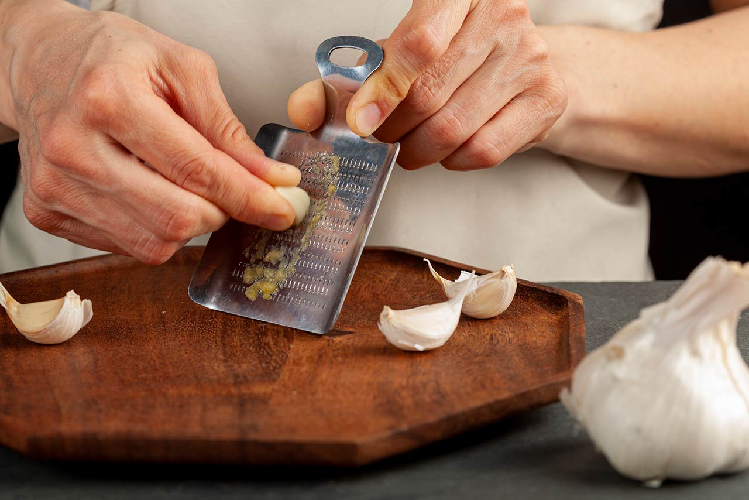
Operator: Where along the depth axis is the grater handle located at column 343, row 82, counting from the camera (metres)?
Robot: approximately 0.475 metres
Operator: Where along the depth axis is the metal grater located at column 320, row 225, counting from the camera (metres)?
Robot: approximately 0.482 metres
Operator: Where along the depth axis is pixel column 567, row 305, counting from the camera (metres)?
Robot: approximately 0.488 metres
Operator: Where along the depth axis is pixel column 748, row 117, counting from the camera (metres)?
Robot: approximately 0.593 metres
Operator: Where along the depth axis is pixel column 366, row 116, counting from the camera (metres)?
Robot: approximately 0.469 metres
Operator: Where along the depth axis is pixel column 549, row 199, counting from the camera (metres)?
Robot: approximately 0.622 metres
